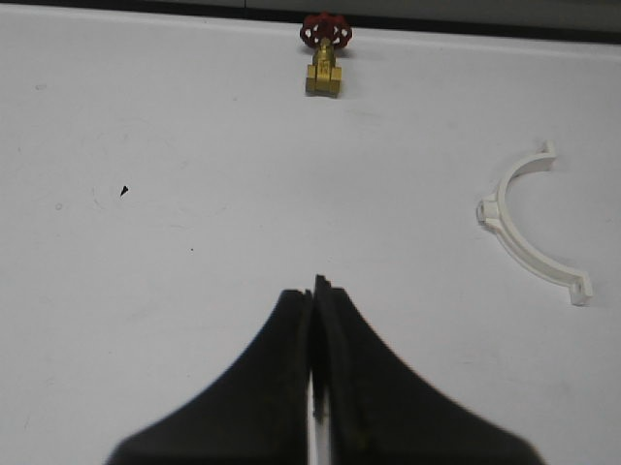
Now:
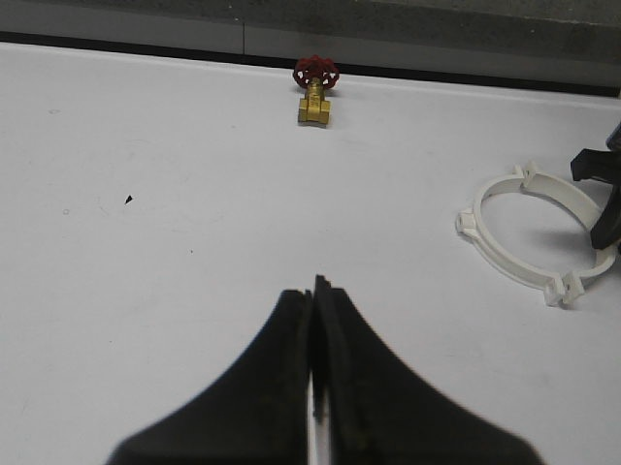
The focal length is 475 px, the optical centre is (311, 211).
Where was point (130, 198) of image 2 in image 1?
[125, 189]
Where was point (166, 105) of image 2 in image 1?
[160, 74]
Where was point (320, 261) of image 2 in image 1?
[328, 257]
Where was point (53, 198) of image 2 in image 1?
[45, 190]
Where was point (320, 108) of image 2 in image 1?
[330, 76]
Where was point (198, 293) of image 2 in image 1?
[200, 297]
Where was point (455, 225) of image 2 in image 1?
[476, 213]
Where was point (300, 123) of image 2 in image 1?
[308, 93]
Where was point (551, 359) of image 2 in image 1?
[572, 367]
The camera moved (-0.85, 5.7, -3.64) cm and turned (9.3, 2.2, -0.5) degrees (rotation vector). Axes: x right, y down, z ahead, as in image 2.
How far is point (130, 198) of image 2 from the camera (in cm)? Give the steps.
In image 1: (125, 189)
Lens distortion: small
Corrected for the turn = (125, 189) rotated by (-9.3, -2.2, 0.5) degrees = (102, 265)
Shift in y = 265 - 198 = 67 px
Pixels from centre = 265 - 211 = 54 px
Depth = (focal length * move down - pixels from centre * move ahead) / shift = (475 * 5.7 - 54 * (-3.64)) / 67 = (2707.5 - (-196.56)) / 67 = 2904.06 / 67 = 43.3 cm
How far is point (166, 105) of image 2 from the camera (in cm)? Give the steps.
In image 1: (160, 74)
Lens distortion: small
Corrected for the turn = (160, 74) rotated by (-9.3, -2.2, 0.5) degrees = (146, 152)
Shift in y = 152 - 105 = 47 px
Pixels from centre = 152 - 211 = -59 px
Depth = (focal length * move down - pixels from centre * move ahead) / shift = (475 * 5.7 - (-59) * (-3.64)) / 47 = (2707.5 - 214.76) / 47 = 2492.74 / 47 = 53.0 cm
